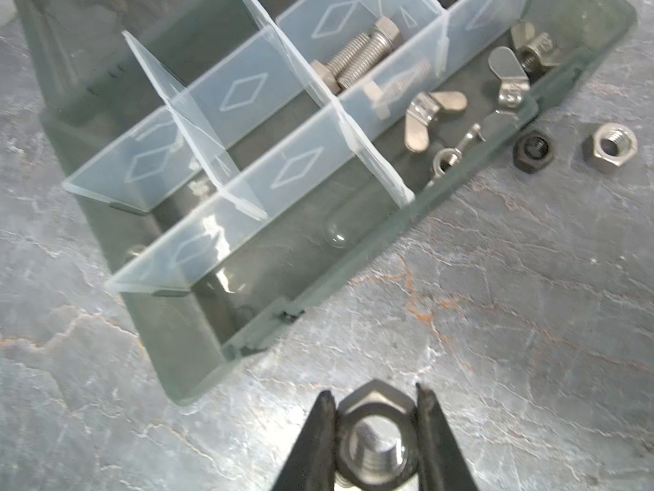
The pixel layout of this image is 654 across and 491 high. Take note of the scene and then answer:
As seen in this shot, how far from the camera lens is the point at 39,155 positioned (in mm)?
295

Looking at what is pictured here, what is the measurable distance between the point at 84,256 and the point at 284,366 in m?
0.171

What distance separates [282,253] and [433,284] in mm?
100

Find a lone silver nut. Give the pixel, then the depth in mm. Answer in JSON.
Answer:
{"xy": [609, 146], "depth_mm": 167}

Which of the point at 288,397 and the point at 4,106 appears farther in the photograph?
the point at 4,106

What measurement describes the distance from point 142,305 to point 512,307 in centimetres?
20.6

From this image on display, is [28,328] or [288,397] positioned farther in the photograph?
[28,328]

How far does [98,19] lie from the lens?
11.98 inches

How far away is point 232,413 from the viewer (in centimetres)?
21.2

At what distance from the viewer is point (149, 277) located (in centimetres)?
19.1

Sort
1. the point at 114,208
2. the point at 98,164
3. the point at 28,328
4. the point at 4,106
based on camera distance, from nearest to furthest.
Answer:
the point at 98,164 → the point at 114,208 → the point at 28,328 → the point at 4,106

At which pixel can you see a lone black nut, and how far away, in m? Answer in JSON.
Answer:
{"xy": [534, 148], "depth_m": 0.180}

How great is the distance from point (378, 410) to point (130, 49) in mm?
251

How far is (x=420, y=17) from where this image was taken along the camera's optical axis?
175 mm

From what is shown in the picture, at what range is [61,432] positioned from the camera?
0.243 m

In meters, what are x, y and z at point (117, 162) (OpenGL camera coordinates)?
(-0.119, 0.046, -0.205)

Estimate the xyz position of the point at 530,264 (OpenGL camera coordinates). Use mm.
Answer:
(122, -11, -174)

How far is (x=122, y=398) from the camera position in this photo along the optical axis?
235 mm

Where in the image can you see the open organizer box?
(201, 344)

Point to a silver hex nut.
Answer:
[374, 441]

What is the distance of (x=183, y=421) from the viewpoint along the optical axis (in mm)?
221
